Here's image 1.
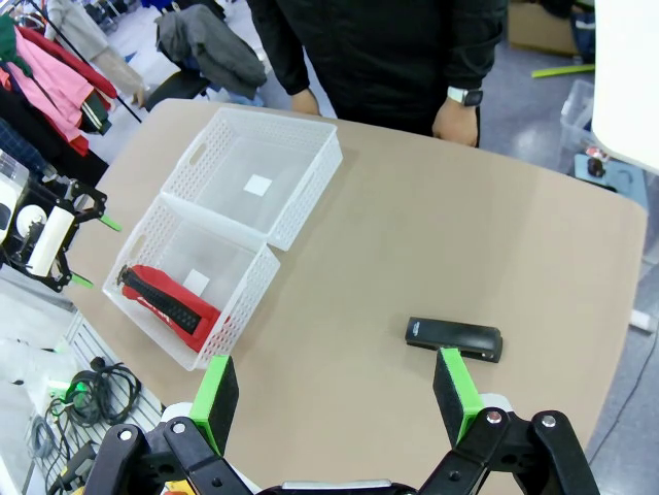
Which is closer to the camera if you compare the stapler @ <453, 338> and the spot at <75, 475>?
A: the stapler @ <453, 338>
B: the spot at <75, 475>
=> A
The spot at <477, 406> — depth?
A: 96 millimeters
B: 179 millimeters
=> A
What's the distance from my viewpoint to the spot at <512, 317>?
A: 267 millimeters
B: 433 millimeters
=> B
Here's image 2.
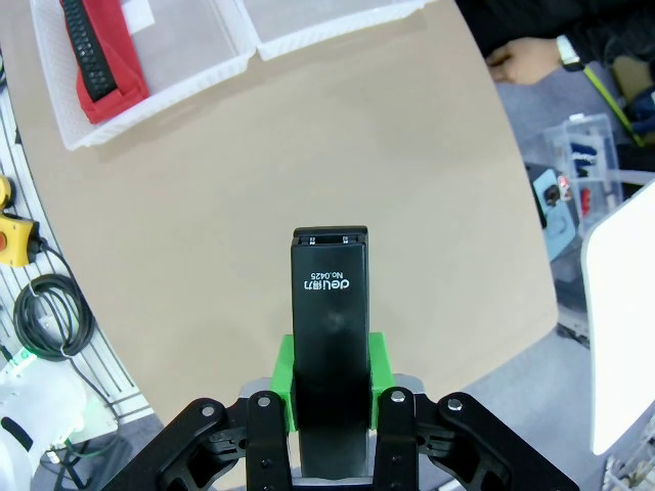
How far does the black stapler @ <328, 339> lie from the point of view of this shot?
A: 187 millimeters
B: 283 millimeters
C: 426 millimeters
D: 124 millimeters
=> D
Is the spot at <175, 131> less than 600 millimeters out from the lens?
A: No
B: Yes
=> B
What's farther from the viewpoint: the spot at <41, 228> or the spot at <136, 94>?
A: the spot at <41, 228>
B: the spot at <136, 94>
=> A
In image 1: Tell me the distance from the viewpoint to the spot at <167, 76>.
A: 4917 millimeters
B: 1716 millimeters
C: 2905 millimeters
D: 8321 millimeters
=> C
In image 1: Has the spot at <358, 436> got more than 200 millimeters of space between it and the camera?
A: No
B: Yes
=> B
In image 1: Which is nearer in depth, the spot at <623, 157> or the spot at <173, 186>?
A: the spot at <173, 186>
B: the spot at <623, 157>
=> B
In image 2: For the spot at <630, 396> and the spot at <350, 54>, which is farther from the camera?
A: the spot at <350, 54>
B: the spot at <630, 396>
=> B
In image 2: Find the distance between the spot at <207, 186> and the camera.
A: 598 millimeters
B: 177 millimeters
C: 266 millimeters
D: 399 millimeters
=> D
